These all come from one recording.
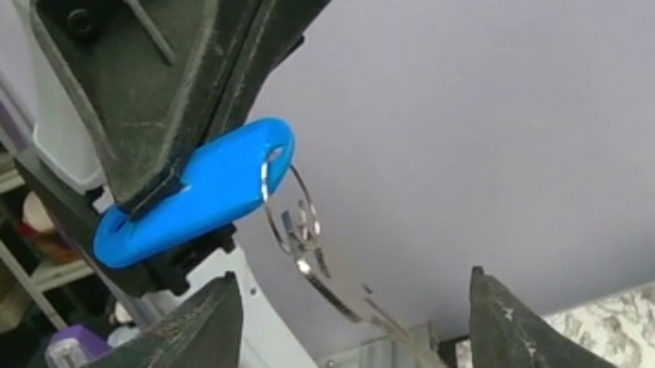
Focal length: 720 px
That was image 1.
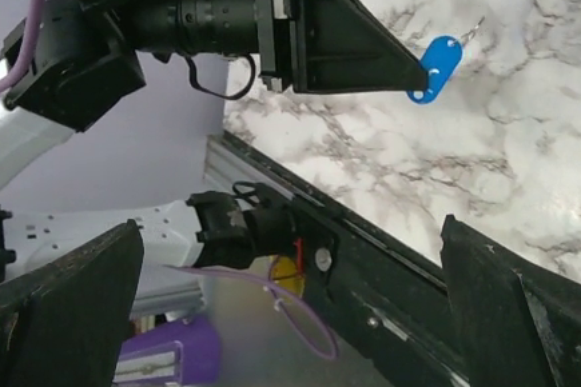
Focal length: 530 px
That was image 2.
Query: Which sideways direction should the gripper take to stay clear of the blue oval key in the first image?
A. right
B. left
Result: A
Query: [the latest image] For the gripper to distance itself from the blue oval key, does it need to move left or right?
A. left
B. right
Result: A
